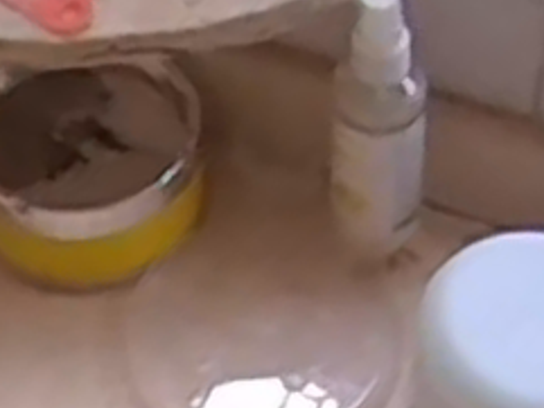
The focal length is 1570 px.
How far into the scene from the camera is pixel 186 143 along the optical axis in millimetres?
671

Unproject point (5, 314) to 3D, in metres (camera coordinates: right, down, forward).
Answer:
(-0.109, 0.045, 0.659)

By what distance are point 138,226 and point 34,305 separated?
0.054 m

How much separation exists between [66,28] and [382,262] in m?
0.185

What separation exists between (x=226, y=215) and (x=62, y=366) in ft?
0.308

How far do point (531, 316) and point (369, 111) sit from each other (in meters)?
0.101

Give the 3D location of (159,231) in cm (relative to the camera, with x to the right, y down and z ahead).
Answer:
(-4.7, 1.1, 65.7)

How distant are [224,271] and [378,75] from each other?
117 millimetres

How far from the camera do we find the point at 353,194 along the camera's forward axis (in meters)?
0.647

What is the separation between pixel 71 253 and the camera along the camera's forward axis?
2.118 feet

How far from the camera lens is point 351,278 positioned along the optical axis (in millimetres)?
679

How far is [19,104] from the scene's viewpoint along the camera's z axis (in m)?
0.656

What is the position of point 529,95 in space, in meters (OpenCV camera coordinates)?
(0.105, -0.044, 0.638)

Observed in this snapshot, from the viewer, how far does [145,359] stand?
64.4cm

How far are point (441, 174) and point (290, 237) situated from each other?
71 mm

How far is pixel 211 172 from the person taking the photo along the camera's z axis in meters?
0.673

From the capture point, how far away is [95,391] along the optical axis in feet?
2.085

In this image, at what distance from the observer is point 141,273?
65.7 centimetres
